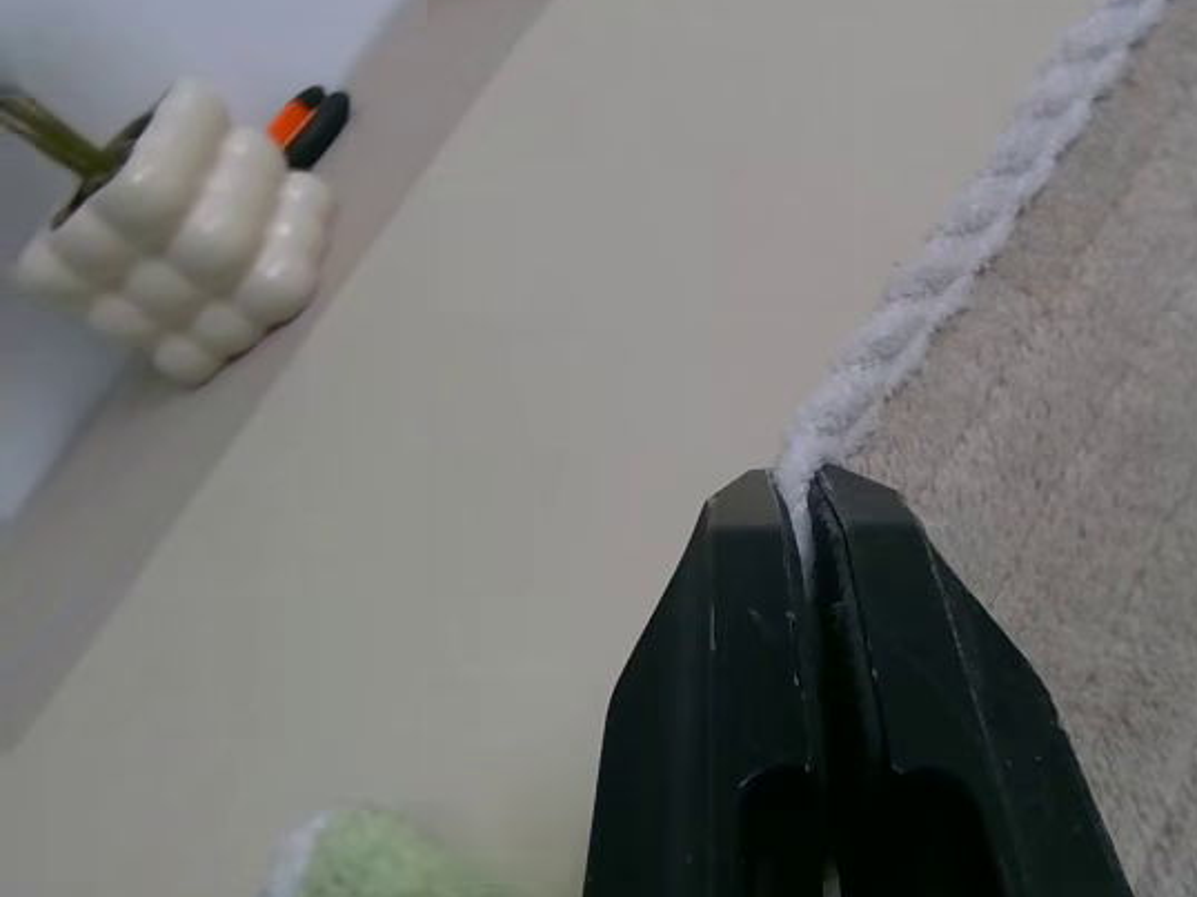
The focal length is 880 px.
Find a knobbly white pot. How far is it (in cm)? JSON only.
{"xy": [190, 228], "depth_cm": 33.3}
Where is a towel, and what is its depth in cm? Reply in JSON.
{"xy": [1180, 530], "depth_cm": 9.8}
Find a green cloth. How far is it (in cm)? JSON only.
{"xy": [381, 893], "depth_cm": 12.1}
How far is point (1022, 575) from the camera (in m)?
0.102
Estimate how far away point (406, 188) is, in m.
0.364
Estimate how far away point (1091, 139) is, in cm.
13.2
